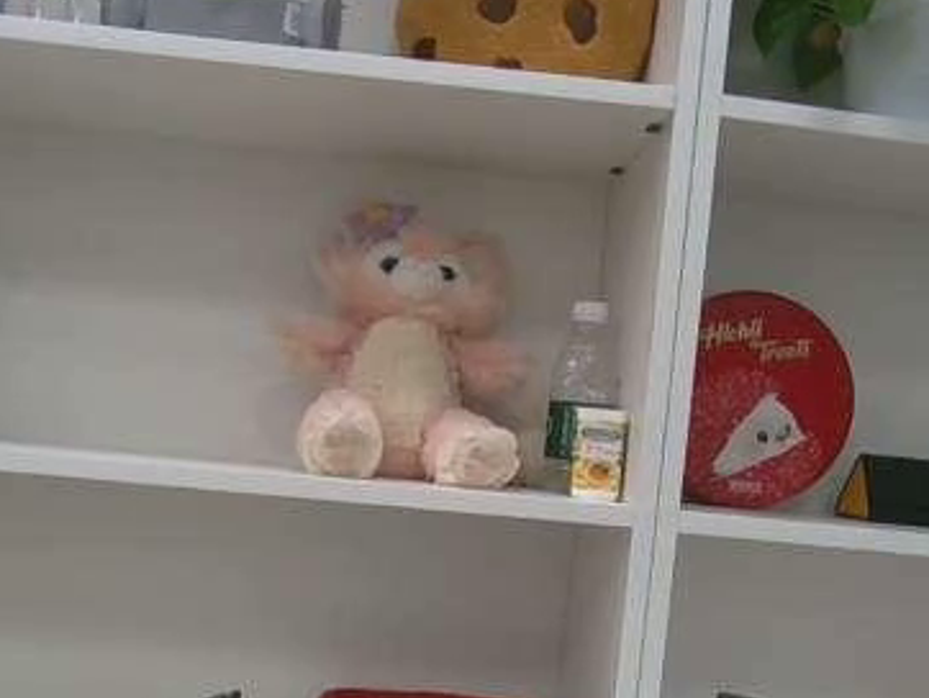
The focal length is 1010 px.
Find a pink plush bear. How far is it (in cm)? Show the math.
Position in the image: (419, 293)
Endpoints: (285, 334), (520, 353)
Size in the image = √((520 − 285)² + (353 − 334)²) = 236 px
True size ≈ 22.3 cm
Depth = focal length × true size ÷ size in the image = 1010 × 22.3 ÷ 236 = 95.4 cm
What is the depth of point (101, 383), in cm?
103.7
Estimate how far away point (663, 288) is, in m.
0.827
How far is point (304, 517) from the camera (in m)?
1.054
